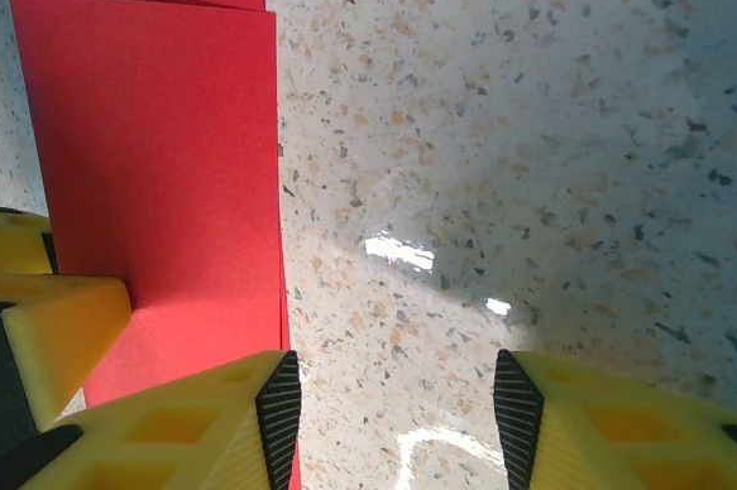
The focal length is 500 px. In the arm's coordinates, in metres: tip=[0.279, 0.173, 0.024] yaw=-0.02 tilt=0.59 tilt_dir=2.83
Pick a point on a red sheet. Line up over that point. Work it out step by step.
Red sheet: at (151, 80)
Spot straight below the gripper: (441, 331)
Offset right in the picture ≈ -0.083 m
Offset up in the picture ≈ 0.051 m
Picture right, in the arm's axes = (cos(yaw), sin(yaw)) = (cos(-0.02), sin(-0.02)) = (1.000, -0.020)
Picture up, in the arm's axes = (-sin(yaw), cos(yaw)) = (0.020, 1.000)
Move = offset right · picture right + offset up · picture up = -0.083 · (1.000, -0.020) + 0.051 · (0.020, 1.000) = (-0.082, 0.053) m
Goal = tip + move = (0.279, 0.173) + (-0.082, 0.053) = (0.197, 0.226) m
Length of the move = √((-0.082)² + 0.053²) = 0.098 m
Already lined up (within 0.02 m)? 0.098 ≥ 0.02, so no
